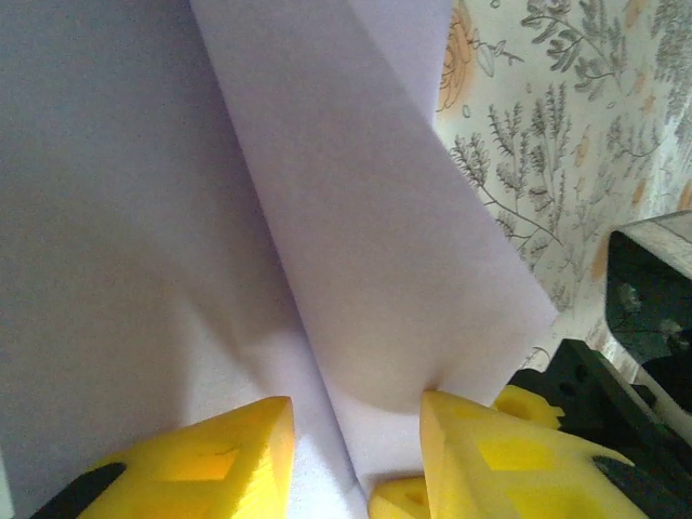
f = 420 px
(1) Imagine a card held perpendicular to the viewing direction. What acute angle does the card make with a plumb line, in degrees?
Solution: 43
